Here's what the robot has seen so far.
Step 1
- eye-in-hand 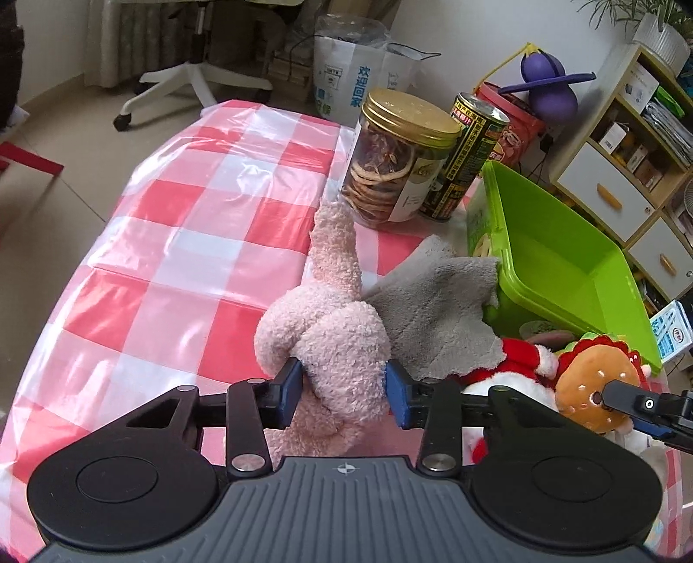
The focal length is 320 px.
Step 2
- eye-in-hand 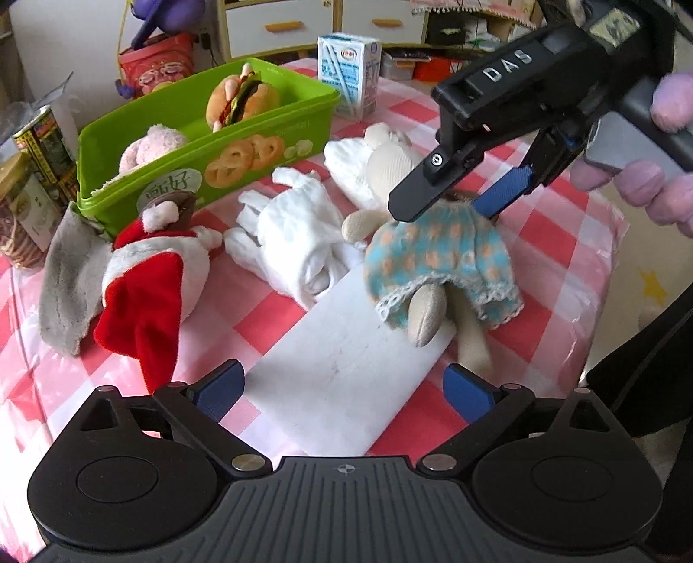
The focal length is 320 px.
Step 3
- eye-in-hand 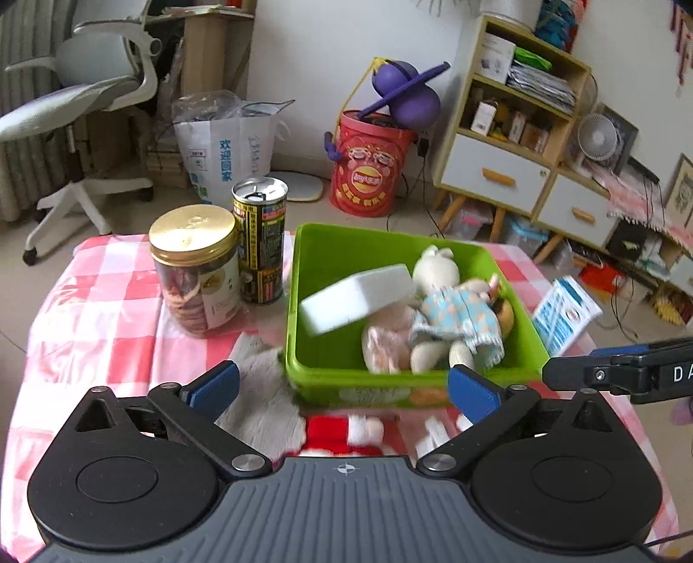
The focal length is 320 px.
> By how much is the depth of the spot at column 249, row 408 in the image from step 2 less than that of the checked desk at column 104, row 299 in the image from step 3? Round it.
14cm
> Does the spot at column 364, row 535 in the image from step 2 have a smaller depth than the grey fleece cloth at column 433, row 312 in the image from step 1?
yes
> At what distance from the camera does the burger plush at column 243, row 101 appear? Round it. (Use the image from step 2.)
~27cm
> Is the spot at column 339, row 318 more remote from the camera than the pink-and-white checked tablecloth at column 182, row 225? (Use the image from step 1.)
no
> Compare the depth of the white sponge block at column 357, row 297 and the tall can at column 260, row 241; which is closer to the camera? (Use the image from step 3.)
the white sponge block
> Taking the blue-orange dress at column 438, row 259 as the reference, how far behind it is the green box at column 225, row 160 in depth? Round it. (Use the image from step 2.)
~8cm
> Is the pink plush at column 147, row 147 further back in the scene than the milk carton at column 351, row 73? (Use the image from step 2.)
no
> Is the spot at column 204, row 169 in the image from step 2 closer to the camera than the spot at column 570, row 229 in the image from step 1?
yes
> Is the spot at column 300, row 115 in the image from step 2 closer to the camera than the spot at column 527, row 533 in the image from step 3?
no
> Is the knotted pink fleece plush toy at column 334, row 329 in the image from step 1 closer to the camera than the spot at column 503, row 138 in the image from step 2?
no
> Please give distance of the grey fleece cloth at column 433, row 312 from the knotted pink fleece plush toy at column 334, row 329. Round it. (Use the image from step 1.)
~9cm
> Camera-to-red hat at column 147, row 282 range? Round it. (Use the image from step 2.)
~15cm
